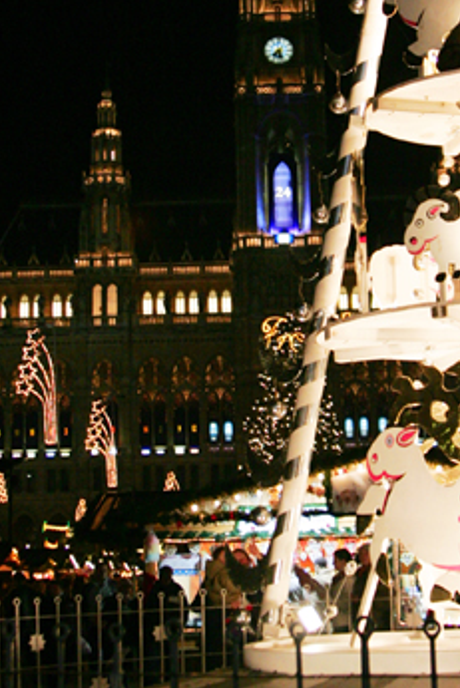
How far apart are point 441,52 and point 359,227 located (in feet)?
5.61

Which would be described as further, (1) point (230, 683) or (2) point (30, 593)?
(2) point (30, 593)

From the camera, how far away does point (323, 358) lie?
27.3 ft

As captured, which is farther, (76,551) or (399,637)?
(76,551)

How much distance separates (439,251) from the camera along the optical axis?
25.6 feet

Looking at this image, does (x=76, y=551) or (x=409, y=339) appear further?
(x=76, y=551)

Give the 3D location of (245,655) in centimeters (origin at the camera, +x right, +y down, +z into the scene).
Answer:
(11, 190, 811)

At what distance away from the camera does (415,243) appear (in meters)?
7.90

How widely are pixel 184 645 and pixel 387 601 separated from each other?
339cm

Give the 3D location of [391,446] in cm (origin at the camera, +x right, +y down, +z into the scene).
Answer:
(99, 63, 791)

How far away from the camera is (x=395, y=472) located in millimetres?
7820

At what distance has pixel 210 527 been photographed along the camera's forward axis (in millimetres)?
33738

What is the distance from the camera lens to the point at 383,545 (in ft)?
25.7

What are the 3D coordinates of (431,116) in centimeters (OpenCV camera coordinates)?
(127, -144, 795)

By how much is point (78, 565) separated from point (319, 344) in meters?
20.4

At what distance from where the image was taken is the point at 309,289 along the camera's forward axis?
8.72 metres

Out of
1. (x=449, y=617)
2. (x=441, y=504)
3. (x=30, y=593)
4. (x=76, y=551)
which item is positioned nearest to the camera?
(x=441, y=504)

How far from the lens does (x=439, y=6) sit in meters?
7.76

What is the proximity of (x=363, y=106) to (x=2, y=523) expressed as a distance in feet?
243

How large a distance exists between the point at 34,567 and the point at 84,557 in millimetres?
5714

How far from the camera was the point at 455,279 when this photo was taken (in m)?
7.57

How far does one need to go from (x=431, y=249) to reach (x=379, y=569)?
10.2ft

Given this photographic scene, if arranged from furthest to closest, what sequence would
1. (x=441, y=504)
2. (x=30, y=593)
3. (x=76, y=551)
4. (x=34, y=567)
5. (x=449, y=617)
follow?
(x=76, y=551)
(x=34, y=567)
(x=30, y=593)
(x=449, y=617)
(x=441, y=504)
